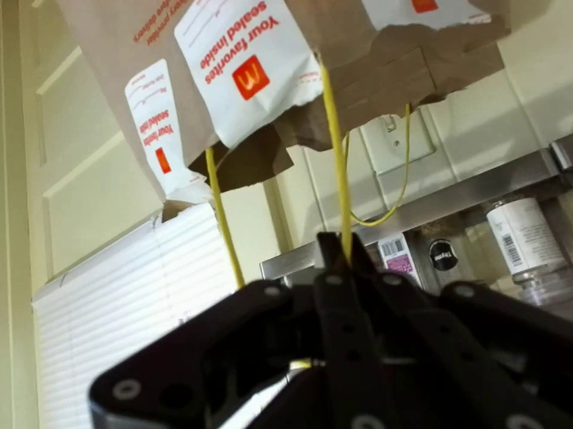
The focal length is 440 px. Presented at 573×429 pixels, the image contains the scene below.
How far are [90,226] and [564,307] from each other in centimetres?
103.1

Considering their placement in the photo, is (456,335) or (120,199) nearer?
(456,335)

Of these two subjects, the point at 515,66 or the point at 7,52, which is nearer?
the point at 515,66

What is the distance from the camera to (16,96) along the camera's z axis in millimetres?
1367

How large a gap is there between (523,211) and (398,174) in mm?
163

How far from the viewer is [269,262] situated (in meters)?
0.50

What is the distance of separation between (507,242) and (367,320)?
0.33 meters

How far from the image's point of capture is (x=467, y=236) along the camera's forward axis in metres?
0.45

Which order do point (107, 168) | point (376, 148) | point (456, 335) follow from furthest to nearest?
1. point (107, 168)
2. point (376, 148)
3. point (456, 335)

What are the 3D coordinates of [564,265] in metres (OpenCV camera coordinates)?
(0.226, 0.042, 0.373)

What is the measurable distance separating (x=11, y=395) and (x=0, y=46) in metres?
1.10

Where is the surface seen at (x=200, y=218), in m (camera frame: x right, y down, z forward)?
(-0.159, 0.008, 0.801)

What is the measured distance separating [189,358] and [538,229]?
37.2 centimetres

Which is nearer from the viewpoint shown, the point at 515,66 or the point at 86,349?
the point at 515,66

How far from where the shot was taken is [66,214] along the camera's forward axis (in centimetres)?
116.8

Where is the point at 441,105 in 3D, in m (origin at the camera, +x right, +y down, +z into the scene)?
(0.177, -0.126, 0.518)

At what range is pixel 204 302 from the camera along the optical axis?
2.550 feet

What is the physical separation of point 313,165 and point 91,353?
0.71 metres

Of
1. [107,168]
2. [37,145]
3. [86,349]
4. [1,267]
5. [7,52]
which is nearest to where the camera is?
[86,349]

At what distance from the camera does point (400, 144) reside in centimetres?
53.2

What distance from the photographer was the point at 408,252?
1.474 ft

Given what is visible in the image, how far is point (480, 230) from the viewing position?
1.460ft

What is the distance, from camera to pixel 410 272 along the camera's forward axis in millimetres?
445
